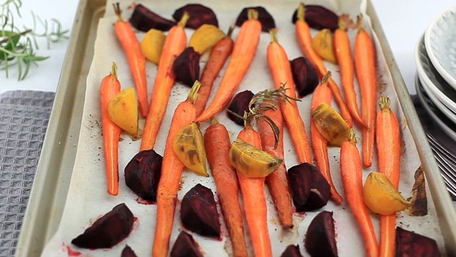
Operator: Could you tell me the width of the golden beet wedge near column 191, row 149?
Robot: 24 millimeters
Operator: What would you say the width of the roasted vegetable near column 107, row 229 is?
[A] 11 millimeters
[B] 23 millimeters
Robot: [B] 23 millimeters
Operator: If I'm looking through this camera, how far away is the roasted vegetable near column 107, row 229?
[A] 583 millimeters
[B] 332 millimeters
Robot: [A] 583 millimeters
